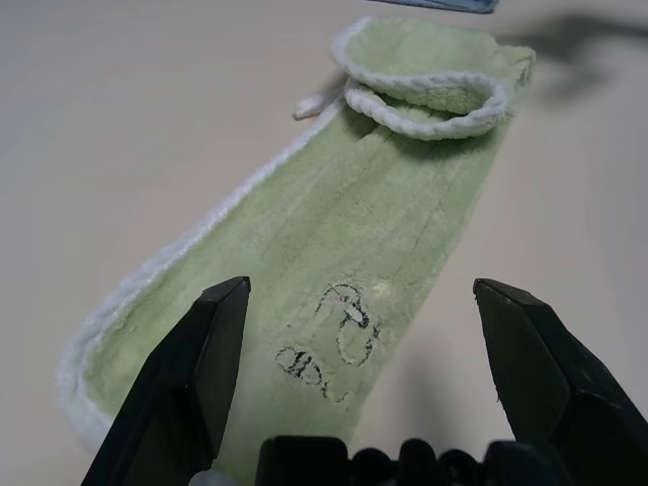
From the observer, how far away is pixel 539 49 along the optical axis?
13.86 inches

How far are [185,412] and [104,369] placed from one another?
100mm

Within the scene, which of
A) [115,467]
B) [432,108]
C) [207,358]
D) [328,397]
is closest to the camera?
[115,467]

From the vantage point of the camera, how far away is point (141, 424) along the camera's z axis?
0.067 meters

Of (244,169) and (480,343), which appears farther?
(244,169)

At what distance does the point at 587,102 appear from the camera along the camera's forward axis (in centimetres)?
29.3

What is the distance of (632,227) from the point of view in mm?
210

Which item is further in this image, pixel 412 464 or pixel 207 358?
pixel 207 358

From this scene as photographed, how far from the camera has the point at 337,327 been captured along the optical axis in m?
0.162

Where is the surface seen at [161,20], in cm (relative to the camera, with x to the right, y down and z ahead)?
(-17.3, -24.1, 41.9)

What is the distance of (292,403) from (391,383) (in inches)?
1.64

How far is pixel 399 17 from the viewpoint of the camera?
281 millimetres

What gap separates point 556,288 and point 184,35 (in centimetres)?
39.4

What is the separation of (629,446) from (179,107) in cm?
31.5

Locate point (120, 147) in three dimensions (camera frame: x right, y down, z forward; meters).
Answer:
(-0.138, -0.068, 0.268)

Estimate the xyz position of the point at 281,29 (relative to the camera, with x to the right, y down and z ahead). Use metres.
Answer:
(-0.042, -0.216, 0.393)

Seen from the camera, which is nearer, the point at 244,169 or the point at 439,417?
the point at 439,417

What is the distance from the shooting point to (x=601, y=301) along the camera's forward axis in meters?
0.181

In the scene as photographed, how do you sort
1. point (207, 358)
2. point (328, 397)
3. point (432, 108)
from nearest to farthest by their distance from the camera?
point (207, 358) < point (328, 397) < point (432, 108)

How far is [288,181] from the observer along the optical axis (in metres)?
0.221

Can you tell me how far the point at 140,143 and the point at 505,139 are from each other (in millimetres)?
246

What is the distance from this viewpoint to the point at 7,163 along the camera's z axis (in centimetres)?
26.1

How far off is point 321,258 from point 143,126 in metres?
0.189
